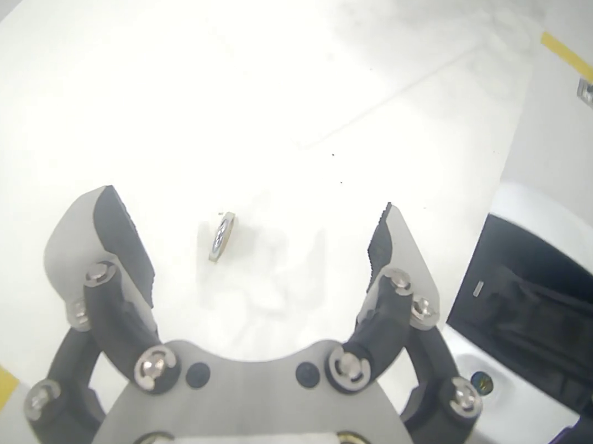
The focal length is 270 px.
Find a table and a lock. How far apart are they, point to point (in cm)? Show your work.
Table: at (191, 67), depth ≈ 28.8 cm
Lock: at (222, 236), depth ≈ 25.3 cm
Offset across the image ≈ 18.4 cm
Depth offset = 28.8 − 25.3 = 3.5 cm
Straight-line distance = √(offset across the image² + depth offset²) = √(18.4² + 3.5²) = 18.7 cm
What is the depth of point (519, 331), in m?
0.577
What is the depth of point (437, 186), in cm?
28.8
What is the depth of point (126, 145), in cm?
26.6
